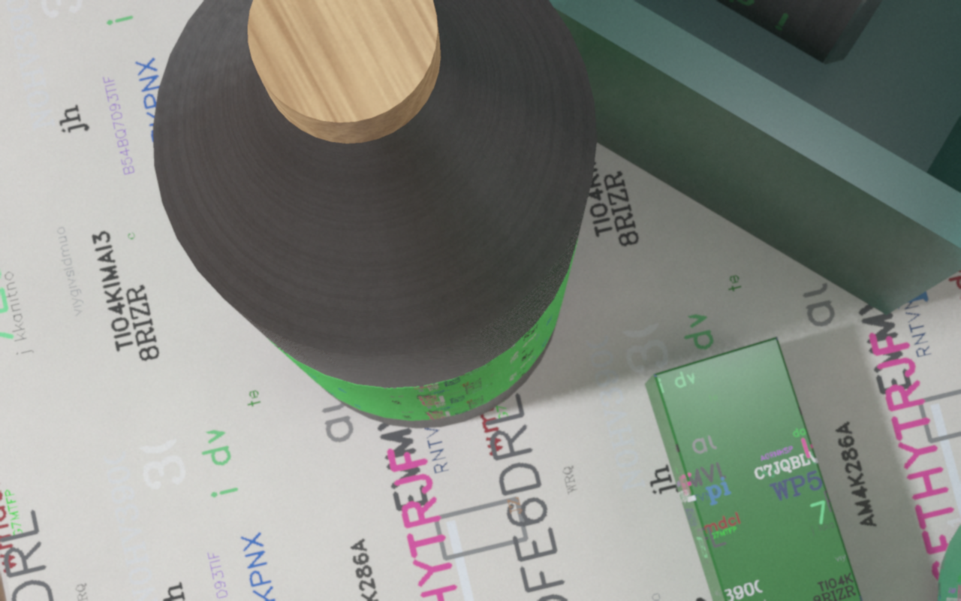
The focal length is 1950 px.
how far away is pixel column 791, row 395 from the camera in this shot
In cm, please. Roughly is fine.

57

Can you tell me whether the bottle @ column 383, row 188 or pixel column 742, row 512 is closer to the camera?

bottle @ column 383, row 188

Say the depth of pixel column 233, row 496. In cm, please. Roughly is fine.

61

